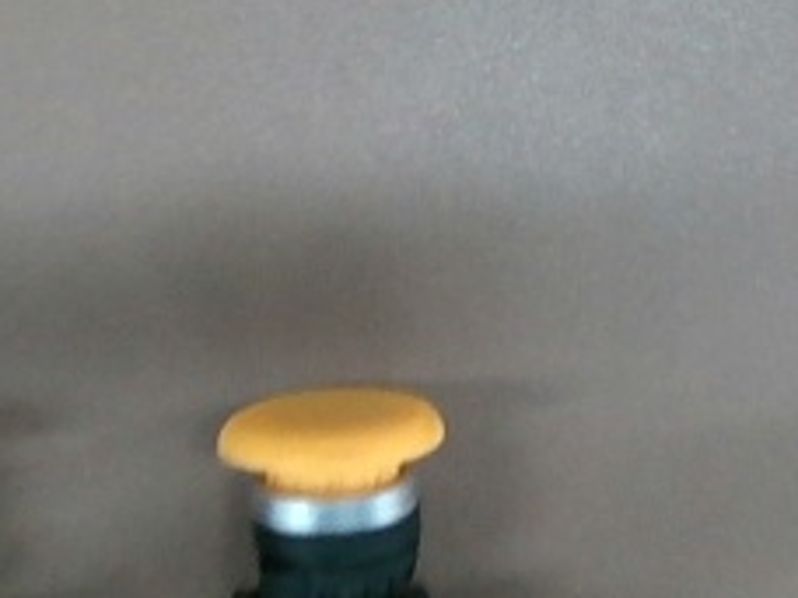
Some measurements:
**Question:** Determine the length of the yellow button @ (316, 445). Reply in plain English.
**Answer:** Roughly 3.9 centimeters.

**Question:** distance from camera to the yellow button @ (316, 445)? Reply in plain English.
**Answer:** That's 23.3 centimeters.

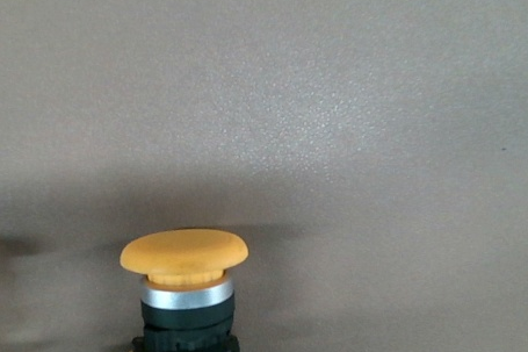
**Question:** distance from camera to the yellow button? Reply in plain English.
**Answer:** That's 13.8 centimeters.

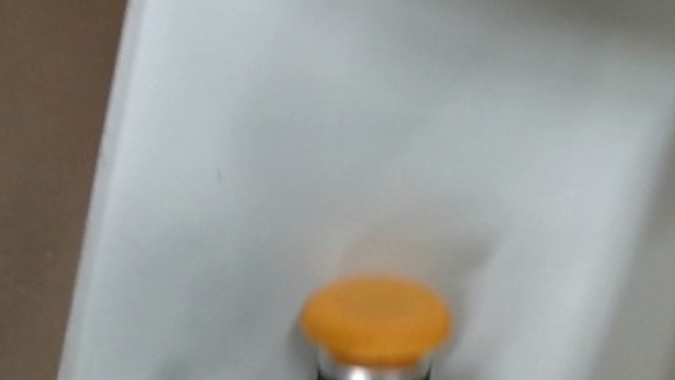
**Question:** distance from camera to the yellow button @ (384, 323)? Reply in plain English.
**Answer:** That's 22.5 centimeters.

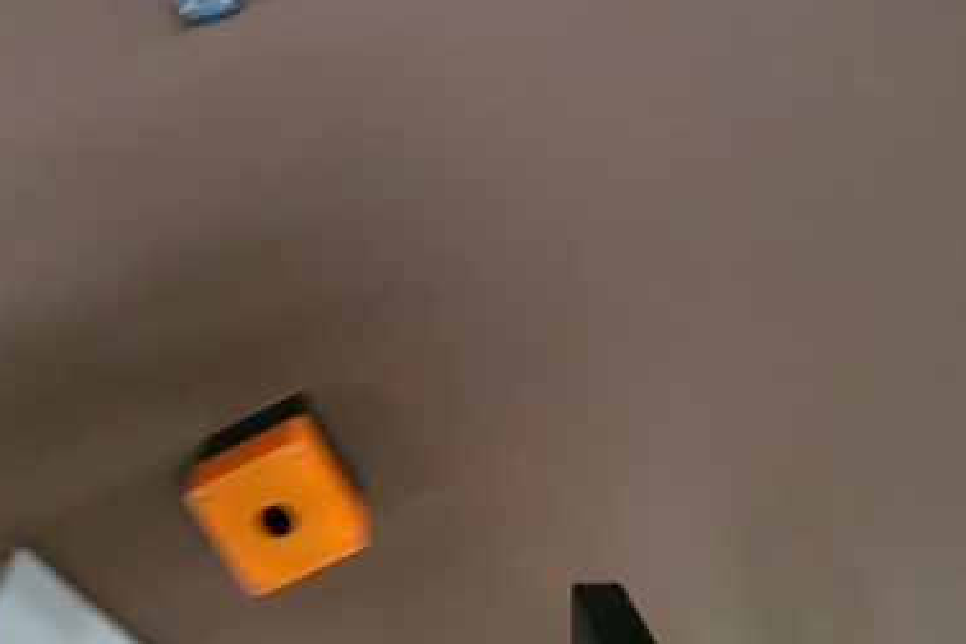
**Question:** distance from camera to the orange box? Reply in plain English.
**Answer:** That's 55.1 centimeters.

